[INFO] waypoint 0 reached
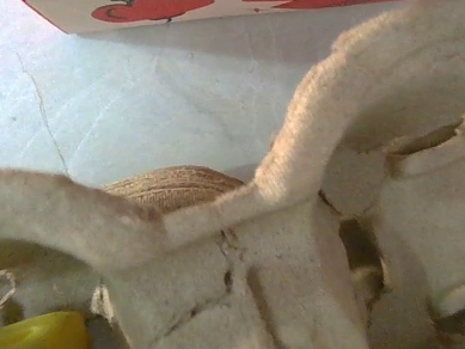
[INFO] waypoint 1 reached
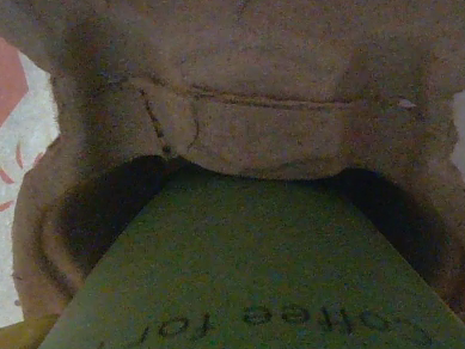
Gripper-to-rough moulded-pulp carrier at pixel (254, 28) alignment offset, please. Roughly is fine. Left: 0.01 m, up: 0.06 m
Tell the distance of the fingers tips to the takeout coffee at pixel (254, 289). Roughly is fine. ~0.03 m
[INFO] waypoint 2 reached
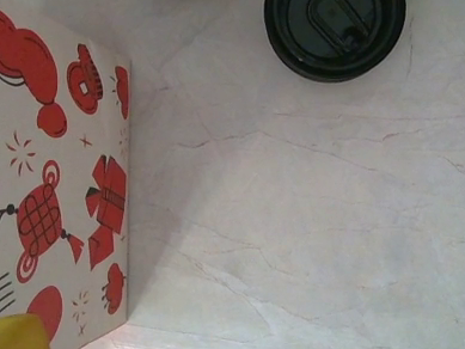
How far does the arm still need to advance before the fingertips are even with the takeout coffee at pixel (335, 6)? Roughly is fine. ~0.26 m
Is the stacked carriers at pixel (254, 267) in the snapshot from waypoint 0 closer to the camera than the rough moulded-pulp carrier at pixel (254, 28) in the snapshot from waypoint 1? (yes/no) Yes
